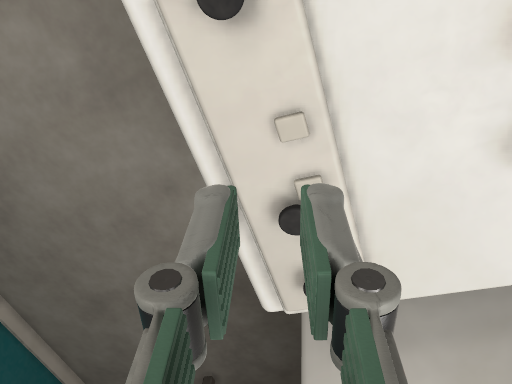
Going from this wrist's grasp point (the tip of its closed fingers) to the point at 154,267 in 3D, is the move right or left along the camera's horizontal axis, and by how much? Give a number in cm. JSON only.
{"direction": "left", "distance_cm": 2.9}

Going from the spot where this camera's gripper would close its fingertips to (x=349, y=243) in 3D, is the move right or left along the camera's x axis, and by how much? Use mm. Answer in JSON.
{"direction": "right", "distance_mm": 21}

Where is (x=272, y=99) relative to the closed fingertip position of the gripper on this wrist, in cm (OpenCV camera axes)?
(1.7, -13.2, 41.1)

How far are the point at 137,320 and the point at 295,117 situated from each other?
205.2cm

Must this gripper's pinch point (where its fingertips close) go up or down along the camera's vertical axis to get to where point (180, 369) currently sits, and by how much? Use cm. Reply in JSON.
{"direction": "down", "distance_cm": 2.2}

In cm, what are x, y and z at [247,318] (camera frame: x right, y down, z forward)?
(-4.4, 65.0, 222.8)

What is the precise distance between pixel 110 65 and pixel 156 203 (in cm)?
59.6

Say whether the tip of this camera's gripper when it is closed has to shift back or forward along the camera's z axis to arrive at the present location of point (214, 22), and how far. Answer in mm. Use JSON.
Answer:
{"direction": "forward", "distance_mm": 361}

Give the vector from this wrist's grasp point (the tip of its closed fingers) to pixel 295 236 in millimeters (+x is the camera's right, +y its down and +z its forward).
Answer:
(58, 54, 544)

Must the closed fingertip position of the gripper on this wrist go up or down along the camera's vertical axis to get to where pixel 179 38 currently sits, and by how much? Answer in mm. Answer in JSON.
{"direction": "up", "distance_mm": 196}

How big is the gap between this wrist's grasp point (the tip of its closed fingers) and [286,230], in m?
0.504

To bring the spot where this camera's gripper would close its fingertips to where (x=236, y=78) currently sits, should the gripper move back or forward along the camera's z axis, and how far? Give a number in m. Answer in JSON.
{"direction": "forward", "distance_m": 0.398}

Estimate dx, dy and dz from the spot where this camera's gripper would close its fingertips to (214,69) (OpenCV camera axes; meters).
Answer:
(-0.055, -0.165, 0.394)

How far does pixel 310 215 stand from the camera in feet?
0.412

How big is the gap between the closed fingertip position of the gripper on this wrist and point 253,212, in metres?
0.522

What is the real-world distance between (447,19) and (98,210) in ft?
5.491

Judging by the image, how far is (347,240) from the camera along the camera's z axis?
4.53 inches

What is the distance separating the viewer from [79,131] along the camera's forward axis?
1.646 metres

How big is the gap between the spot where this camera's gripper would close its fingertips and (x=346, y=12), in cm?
43.3

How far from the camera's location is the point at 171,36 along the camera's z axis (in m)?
0.514
